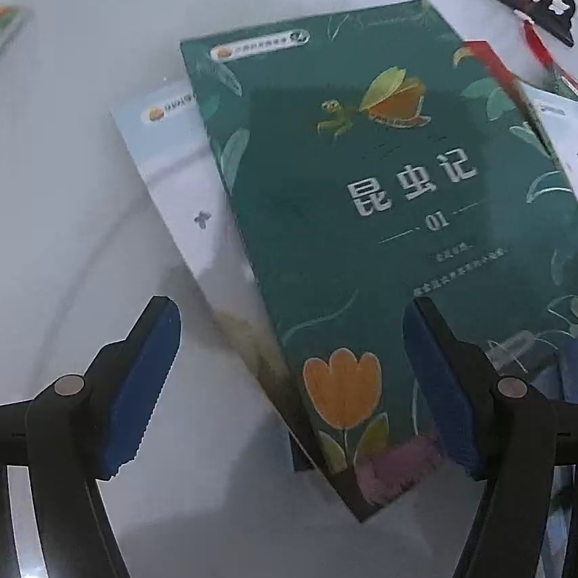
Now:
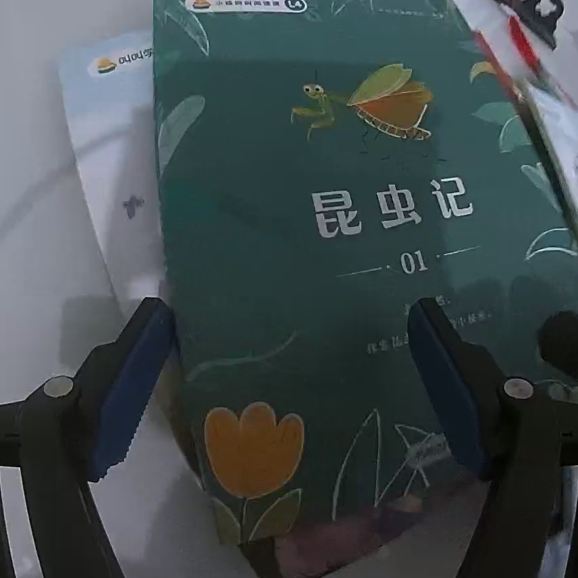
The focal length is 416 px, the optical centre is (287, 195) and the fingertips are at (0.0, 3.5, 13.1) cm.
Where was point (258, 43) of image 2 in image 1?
[278, 76]
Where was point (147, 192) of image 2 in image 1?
[215, 207]
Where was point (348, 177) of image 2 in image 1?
[371, 166]
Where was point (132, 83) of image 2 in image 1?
[184, 125]
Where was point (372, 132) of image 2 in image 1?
[383, 127]
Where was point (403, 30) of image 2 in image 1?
[391, 36]
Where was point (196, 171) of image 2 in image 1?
[253, 186]
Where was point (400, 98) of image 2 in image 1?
[401, 96]
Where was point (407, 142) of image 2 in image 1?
[412, 129]
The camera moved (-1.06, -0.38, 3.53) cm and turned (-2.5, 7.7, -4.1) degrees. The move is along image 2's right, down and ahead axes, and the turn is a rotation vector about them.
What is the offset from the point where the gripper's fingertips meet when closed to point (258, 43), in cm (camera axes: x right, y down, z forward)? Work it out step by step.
Match in image 1: (278, 76)
Lens distortion: too large to triangulate
Depth ≈ 15.9 cm
Right of the camera ≈ -1.2 cm
Down from the camera ≈ -6.1 cm
From the fingertips = (right, down, depth) - fingertips = (-1.2, -6.1, 15.9) - (0.0, 3.5, 13.1) = (-1.2, -9.6, 2.8) cm
Between the fingers? no
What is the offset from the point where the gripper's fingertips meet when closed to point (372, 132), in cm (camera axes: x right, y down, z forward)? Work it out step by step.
Match in image 1: (383, 127)
Lens distortion: small
With the camera's turn undone = (383, 127) rotated by (2.5, -7.7, 4.1) degrees = (331, 115)
Shift in x = 331 - 372 = -41 px
Pixels from centre = 331 - 287 = 44 px
Depth = (focal length · move right - pixels from centre · move ahead) / shift = (416 · (-1.06) - 44 · 3.53) / (-41) = (-440.96 - 155.32) / (-41) = -596.28 / (-41) = 14.5 cm
Right of the camera = (x - centre x) · depth / focal length = (372 - 287) · 14.5 / 416 = 3.0 cm
Down from the camera = (y - centre y) · depth / focal length = (132 - 195) · 14.5 / 416 = -2.2 cm
From the fingertips = (right, down, depth) - fingertips = (3.0, -2.2, 14.5) - (0.0, 3.5, 13.1) = (3.0, -5.7, 1.4) cm
Between the fingers? no
